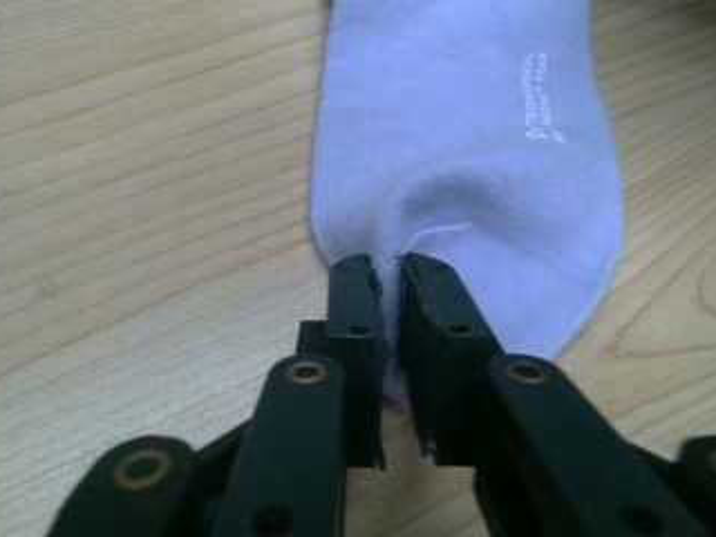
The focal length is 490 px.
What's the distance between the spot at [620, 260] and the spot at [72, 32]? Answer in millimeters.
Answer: 168 millimeters.
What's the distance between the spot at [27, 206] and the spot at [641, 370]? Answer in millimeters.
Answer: 155 millimeters.
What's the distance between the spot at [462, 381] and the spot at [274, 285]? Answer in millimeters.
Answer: 57 millimeters.
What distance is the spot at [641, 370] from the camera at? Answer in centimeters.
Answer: 11.6 centimeters.
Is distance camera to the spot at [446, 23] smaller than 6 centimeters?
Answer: No.
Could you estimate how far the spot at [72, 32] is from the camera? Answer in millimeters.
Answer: 143 millimeters.
